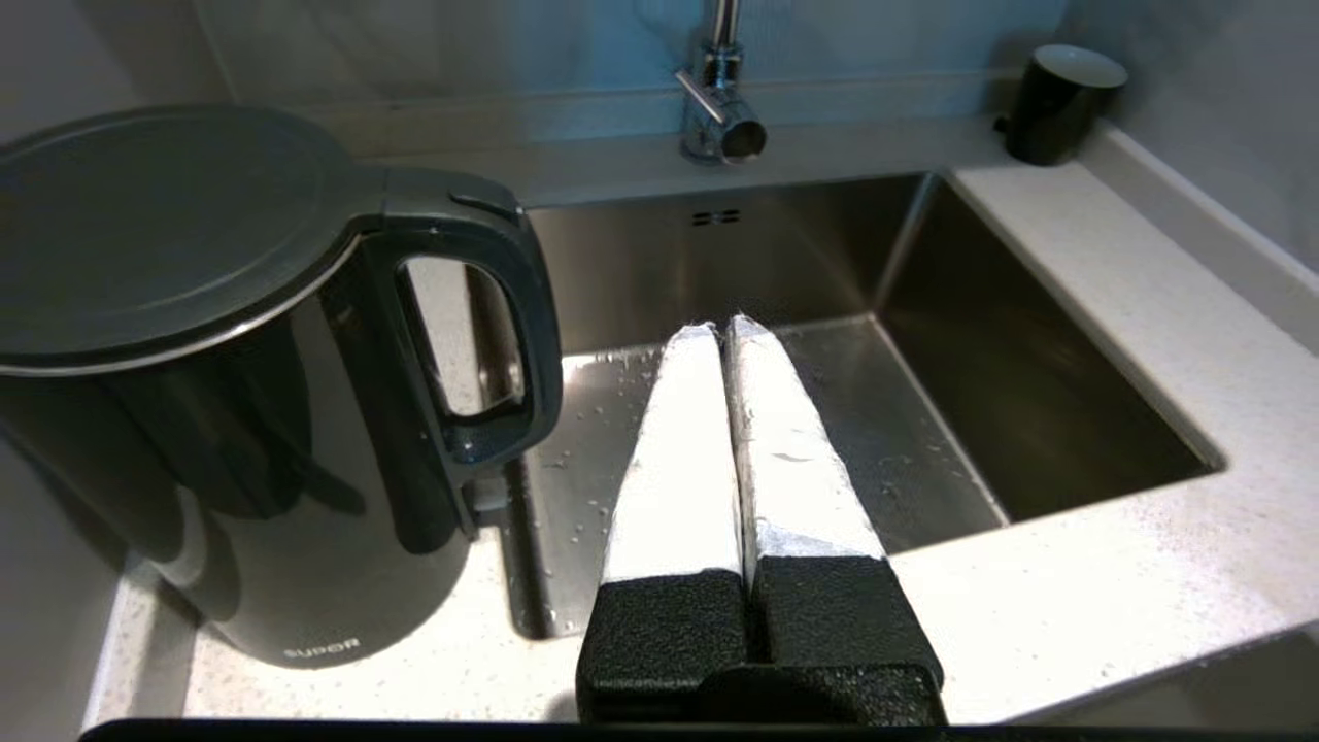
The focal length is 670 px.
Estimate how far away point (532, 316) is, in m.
0.27
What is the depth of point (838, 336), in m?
0.83
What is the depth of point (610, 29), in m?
0.60
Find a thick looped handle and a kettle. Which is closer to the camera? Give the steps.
Thick looped handle: pixel (455, 220), depth: about 22.6 cm
Kettle: pixel (222, 393), depth: about 19.9 cm
Compare the depths: 19.9 < 22.6
Closer to the camera: kettle
